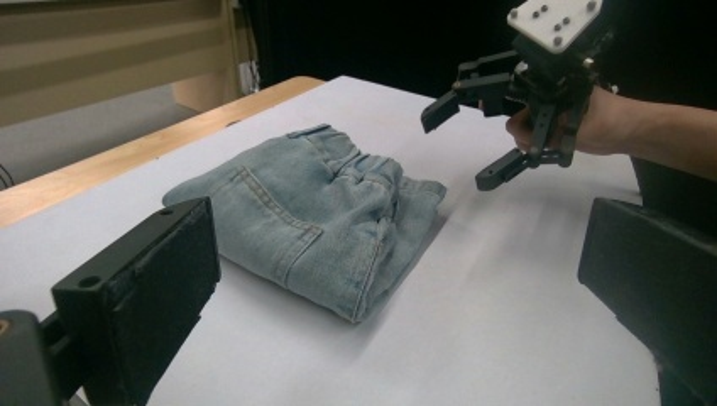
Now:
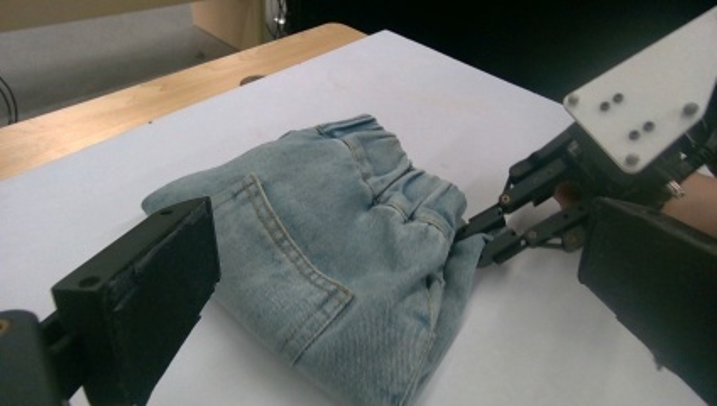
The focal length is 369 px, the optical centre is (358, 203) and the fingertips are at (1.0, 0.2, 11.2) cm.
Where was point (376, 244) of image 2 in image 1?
[338, 202]
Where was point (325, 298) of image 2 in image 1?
[303, 233]
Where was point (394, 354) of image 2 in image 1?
[354, 254]
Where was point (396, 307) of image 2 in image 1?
[352, 226]
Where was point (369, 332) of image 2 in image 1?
[335, 243]
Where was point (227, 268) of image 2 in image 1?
[231, 224]
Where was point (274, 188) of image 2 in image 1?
[260, 172]
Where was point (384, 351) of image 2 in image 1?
[347, 253]
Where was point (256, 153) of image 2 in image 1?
[244, 154]
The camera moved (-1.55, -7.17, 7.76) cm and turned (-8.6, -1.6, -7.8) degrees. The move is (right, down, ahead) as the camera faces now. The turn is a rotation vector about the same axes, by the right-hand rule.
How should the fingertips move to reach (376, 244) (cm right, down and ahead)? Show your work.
In image 1: (338, 202)
Lens distortion: small
Without the rotation = (338, 202) rotated by (8.6, 1.6, 7.8) degrees = (352, 144)
Shift in y = 144 - 244 = -100 px
Pixels from centre = 144 - 203 = -59 px
Depth = (focal length * move down - pixels from centre * move ahead) / shift = (369 * (-7.17) - (-59) * 7.76) / (-100) = (-2645.73 - (-457.84)) / (-100) = -2187.89 / (-100) = 21.9 cm
Right of the camera = (x - centre x) * depth / focal length = (376 - 358) * 21.9 / 369 = 1.1 cm
Down from the camera = (y - centre y) * depth / focal length = (244 - 203) * 21.9 / 369 = 2.4 cm
Offset = (right, down, depth) - fingertips = (1.1, 2.4, 21.9) - (1.0, 0.2, 11.2) = (0.1, 2.2, 10.7) cm
Would closing now pinch that exact spot? no
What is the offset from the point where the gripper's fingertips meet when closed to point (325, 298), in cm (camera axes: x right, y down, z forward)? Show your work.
In image 1: (303, 233)
Lens distortion: small
Without the rotation = (303, 233) rotated by (8.6, 1.6, 7.8) degrees = (314, 171)
Shift in y = 171 - 298 = -127 px
Pixels from centre = 171 - 203 = -32 px
Depth = (focal length * move down - pixels from centre * move ahead) / shift = (369 * (-7.17) - (-32) * 7.76) / (-127) = (-2645.73 - (-248.32)) / (-127) = -2397.41 / (-127) = 18.9 cm
Right of the camera = (x - centre x) * depth / focal length = (325 - 358) * 18.9 / 369 = -1.7 cm
Down from the camera = (y - centre y) * depth / focal length = (298 - 203) * 18.9 / 369 = 4.9 cm
Offset = (right, down, depth) - fingertips = (-1.7, 4.9, 18.9) - (1.0, 0.2, 11.2) = (-2.7, 4.7, 7.7) cm
Would closing now pinch that exact spot? no
